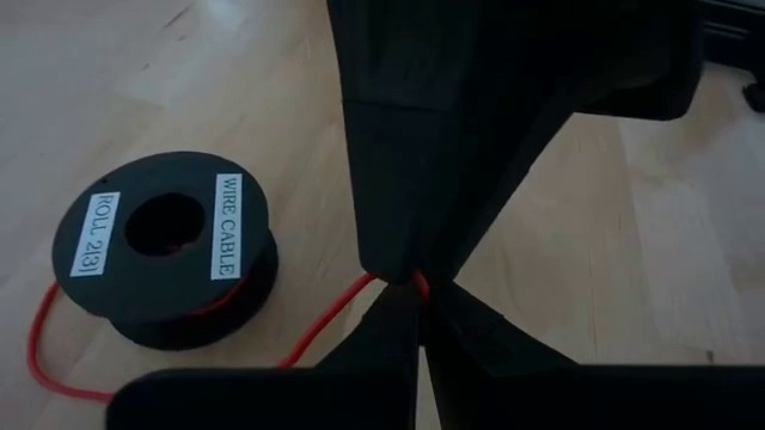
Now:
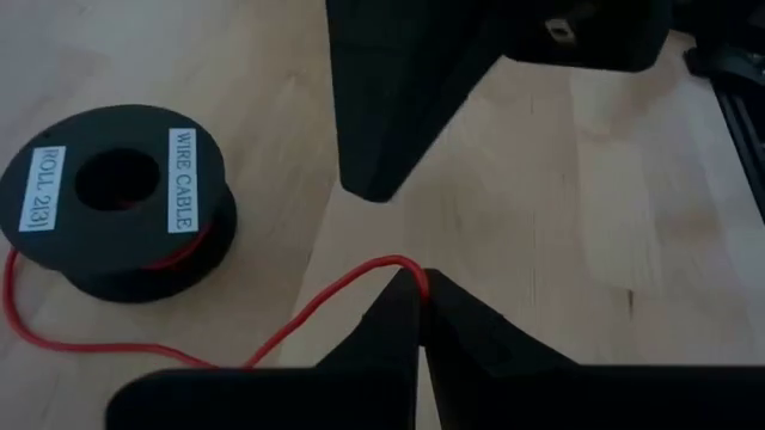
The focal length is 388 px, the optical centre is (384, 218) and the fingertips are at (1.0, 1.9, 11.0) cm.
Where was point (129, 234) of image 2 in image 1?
[172, 280]
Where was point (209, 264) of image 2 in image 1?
[248, 312]
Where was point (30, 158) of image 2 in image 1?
[87, 204]
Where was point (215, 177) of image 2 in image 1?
[259, 222]
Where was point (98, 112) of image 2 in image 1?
[152, 159]
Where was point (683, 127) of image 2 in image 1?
[750, 165]
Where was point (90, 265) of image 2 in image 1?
[133, 312]
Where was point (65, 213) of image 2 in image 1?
[114, 258]
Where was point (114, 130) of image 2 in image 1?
[165, 176]
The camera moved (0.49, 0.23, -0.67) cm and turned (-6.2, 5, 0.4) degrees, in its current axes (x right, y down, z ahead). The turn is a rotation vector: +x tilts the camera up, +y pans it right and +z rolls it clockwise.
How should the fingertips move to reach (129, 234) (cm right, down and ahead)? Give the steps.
Same point in image 1: (172, 280)
Lens distortion: small
Corrected for the turn = (172, 280) rotated by (6.2, -5, -0.4) degrees = (129, 241)
Shift in y = 241 − 234 = 7 px, too small to triangulate
Depth by eye ≈ 12.1 cm
Right of the camera = (x − centre x) × depth ÷ focal length = (129 − 384) × 12.1 ÷ 388 = -8.0 cm
Down from the camera = (y − centre y) × depth ÷ focal length = (234 − 218) × 12.1 ÷ 388 = 0.5 cm
From the fingertips = (right, down, depth) − fingertips = (-8.0, 0.5, 12.1) − (1.0, 1.9, 11.0) = (-9.0, -1.4, 1.1) cm
Between the fingers? no
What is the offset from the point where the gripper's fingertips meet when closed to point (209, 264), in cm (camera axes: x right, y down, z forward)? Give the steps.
Same point in image 1: (248, 312)
Lens distortion: small
Corrected for the turn = (248, 312) rotated by (6.2, -5, -0.4) degrees = (212, 272)
Shift in y = 272 − 264 = 8 px, too small to triangulate
Depth by eye ≈ 15.5 cm
Right of the camera = (x − centre x) × depth ÷ focal length = (209 − 384) × 15.5 ÷ 388 = -7.0 cm
Down from the camera = (y − centre y) × depth ÷ focal length = (264 − 218) × 15.5 ÷ 388 = 1.8 cm
From the fingertips = (right, down, depth) − fingertips = (-7.0, 1.8, 15.5) − (1.0, 1.9, 11.0) = (-8.0, -0.1, 4.5) cm
Between the fingers? no
